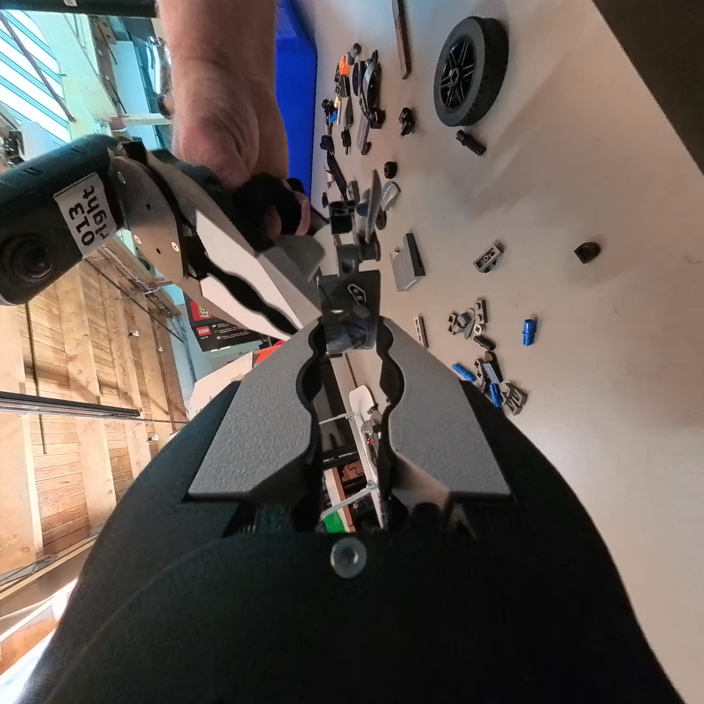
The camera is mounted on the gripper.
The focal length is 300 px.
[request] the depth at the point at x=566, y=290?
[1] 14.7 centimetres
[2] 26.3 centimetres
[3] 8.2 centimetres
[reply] 1
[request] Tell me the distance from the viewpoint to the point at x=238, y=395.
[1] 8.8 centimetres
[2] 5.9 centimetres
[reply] 1
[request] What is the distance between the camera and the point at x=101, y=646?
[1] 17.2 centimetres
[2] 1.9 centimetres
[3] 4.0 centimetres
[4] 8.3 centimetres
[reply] 3
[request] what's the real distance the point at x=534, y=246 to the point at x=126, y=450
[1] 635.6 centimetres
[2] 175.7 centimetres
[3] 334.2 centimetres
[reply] 1
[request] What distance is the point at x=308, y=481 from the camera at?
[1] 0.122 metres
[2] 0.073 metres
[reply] 2
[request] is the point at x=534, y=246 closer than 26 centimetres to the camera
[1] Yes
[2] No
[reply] 1
